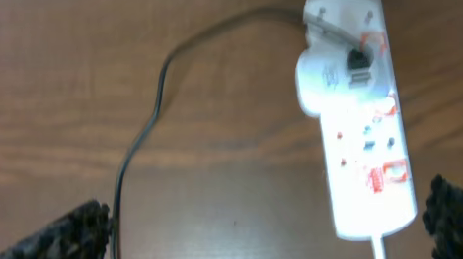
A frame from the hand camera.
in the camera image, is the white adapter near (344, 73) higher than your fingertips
Yes.
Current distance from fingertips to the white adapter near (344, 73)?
It measures 164mm.
